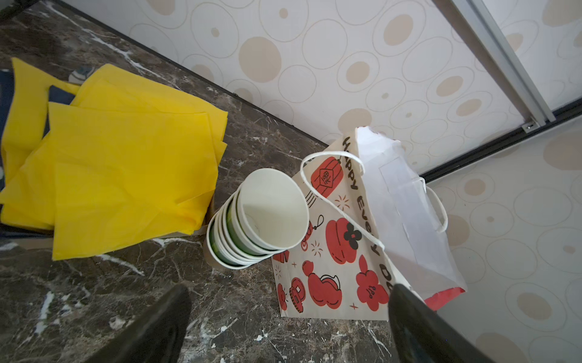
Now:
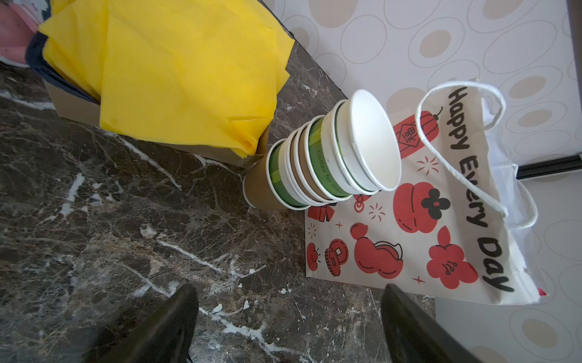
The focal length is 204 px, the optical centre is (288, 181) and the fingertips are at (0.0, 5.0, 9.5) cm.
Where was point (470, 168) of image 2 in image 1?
[361, 206]
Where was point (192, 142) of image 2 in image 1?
[137, 240]
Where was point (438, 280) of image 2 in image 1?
[366, 304]
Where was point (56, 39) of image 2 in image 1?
[10, 203]
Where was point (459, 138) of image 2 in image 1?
[352, 180]
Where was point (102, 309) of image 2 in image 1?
out of view
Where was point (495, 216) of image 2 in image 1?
[379, 247]
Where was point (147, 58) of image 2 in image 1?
[92, 182]
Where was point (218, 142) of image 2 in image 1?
[164, 230]
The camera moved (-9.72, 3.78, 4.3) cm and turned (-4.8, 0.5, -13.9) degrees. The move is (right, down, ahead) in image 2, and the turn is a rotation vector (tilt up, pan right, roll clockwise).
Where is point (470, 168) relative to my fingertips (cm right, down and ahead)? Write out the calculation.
Same point in image 1: (361, 206)
Lens distortion: small
Corrected for the turn = (361, 206) rotated by (4.8, -0.5, 13.9) degrees = (352, 205)
Parallax in x = 352 - 470 = -118 px
Pixels from centre = 352 - 288 = 64 px
Depth = (focal length * move right - pixels from centre * move ahead) / parallax = (204 * (-9.72) - 64 * 4.3) / (-118) = (-1982.88 - 275.2) / (-118) = -2258.08 / (-118) = 19.1 cm
Right of the camera = (x - centre x) * depth / focal length = (470 - 288) * 19.1 / 204 = 17.0 cm
Down from the camera = (y - centre y) * depth / focal length = (168 - 181) * 19.1 / 204 = -1.2 cm
Offset = (right, down, depth) - fingertips = (17.0, -1.2, 19.1) - (0.0, 5.0, 9.5) = (17.0, -6.2, 9.6) cm
Is that point where the fingertips would close? no
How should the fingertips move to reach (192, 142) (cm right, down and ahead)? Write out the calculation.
Same point in image 1: (137, 240)
Lens distortion: small
Corrected for the turn = (137, 240) rotated by (4.8, -0.5, 13.9) degrees = (129, 185)
Parallax in x = 129 - 192 = -63 px
Pixels from centre = 129 - 288 = -159 px
Depth = (focal length * move right - pixels from centre * move ahead) / parallax = (204 * (-9.72) - (-159) * 4.3) / (-63) = (-1982.88 - (-683.7)) / (-63) = -1299.18 / (-63) = 20.6 cm
Right of the camera ~ -9.7 cm
Down from the camera ~ -3.7 cm
Offset = (right, down, depth) - fingertips = (-9.7, -3.7, 20.6) - (0.0, 5.0, 9.5) = (-9.7, -8.7, 11.1) cm
Is that point where the fingertips would close? no
